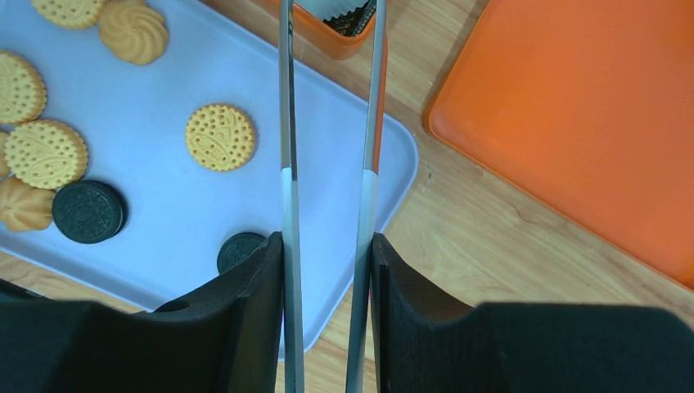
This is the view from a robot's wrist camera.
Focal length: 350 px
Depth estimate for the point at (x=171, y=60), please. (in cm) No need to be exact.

24 cm.

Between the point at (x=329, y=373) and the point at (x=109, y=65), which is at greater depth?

The point at (x=329, y=373).

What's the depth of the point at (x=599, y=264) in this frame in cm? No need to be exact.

32 cm.

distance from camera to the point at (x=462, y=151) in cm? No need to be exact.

28 cm.

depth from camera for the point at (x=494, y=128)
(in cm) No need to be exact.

28 cm.

